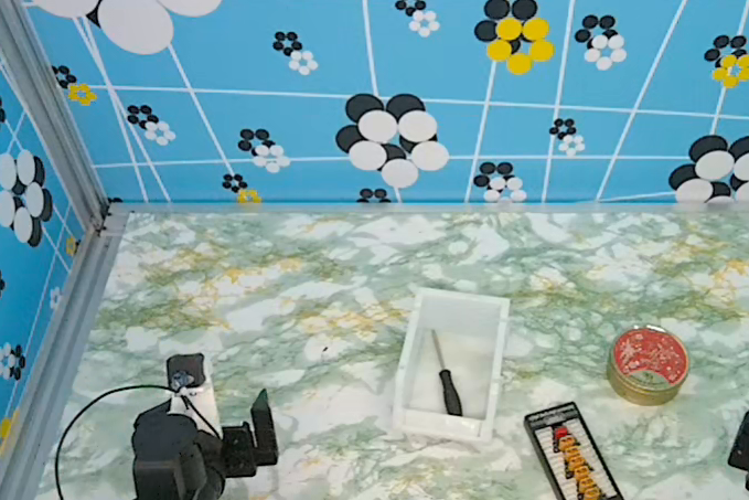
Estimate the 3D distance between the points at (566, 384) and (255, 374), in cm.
39.9
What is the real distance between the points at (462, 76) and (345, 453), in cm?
52.2
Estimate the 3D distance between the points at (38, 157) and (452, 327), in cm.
61.5
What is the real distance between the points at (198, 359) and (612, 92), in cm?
66.8
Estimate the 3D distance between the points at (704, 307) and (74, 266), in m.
0.92
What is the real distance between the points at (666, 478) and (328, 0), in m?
0.71
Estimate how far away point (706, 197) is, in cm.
126.0
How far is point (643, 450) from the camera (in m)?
0.97
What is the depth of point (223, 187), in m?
1.25
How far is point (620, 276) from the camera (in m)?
1.15
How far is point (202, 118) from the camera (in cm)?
114.9
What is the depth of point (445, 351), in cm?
106.4
